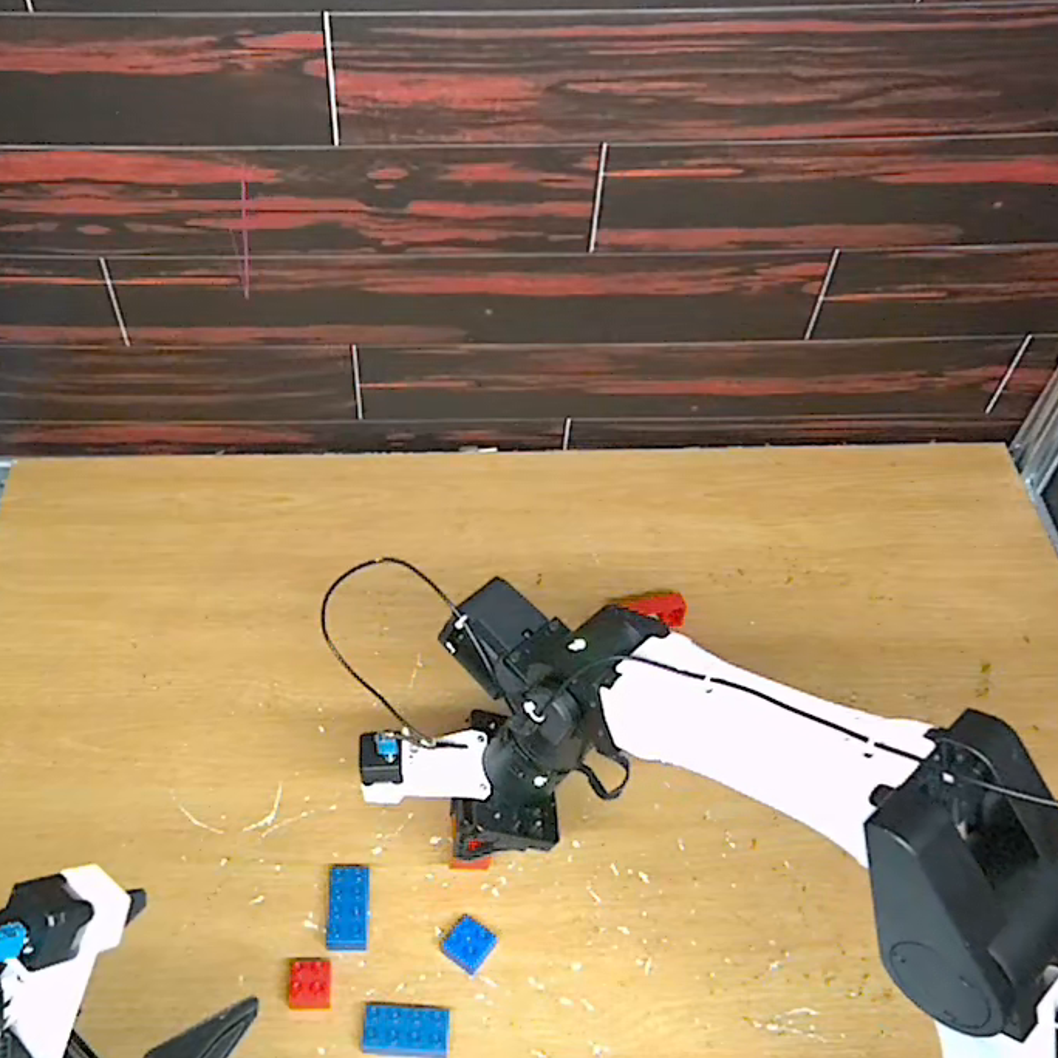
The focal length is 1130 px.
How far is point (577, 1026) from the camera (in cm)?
86.3
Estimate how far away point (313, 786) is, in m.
0.99
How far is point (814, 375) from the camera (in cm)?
117.2
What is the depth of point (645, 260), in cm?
104.2
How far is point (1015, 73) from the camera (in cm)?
91.1
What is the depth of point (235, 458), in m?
1.25
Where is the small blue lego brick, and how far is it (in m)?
(470, 941), 0.884 m
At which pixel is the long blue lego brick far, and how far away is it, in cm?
(345, 919), 89.5 cm
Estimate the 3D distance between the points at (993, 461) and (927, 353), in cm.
17.1
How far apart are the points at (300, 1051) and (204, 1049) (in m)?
0.33
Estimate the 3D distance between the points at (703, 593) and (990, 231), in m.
0.42
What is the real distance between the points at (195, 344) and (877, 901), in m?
0.84
